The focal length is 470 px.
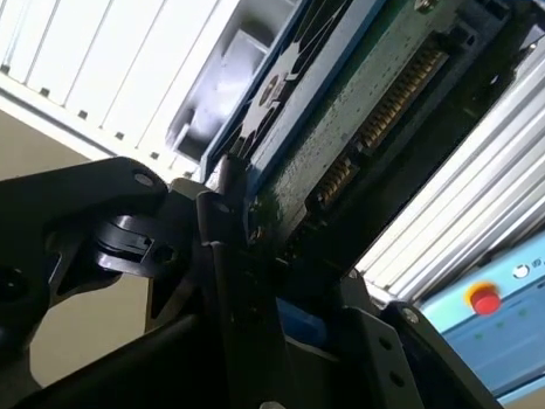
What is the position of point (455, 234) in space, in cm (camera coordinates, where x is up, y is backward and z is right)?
(-3.4, -52.9, 20.4)

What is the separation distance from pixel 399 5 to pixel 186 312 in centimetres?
8.7

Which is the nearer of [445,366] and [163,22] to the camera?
[445,366]

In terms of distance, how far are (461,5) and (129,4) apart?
372mm

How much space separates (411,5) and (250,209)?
6.6cm

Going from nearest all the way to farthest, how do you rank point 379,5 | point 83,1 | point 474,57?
point 474,57, point 379,5, point 83,1

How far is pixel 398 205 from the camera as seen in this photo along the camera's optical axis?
0.360 ft

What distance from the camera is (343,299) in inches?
4.55

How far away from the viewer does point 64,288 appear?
9.2 centimetres

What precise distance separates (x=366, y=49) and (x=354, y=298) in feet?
0.205

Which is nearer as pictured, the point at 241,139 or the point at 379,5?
the point at 379,5

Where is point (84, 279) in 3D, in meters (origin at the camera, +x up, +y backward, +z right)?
(-0.016, -0.097, -0.040)

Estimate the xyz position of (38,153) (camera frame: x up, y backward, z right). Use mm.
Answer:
(148, -1308, -681)

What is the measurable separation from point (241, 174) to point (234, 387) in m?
0.086

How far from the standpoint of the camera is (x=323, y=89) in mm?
126

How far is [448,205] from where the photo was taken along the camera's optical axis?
1.675 feet

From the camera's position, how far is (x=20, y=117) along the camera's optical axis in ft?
1.452

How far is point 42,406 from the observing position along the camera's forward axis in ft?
0.192

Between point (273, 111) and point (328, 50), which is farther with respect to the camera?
point (273, 111)

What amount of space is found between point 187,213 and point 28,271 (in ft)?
0.164

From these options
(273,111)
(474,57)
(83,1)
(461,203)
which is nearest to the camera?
(474,57)

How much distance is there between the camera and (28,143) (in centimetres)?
129.1

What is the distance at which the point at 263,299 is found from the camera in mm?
91
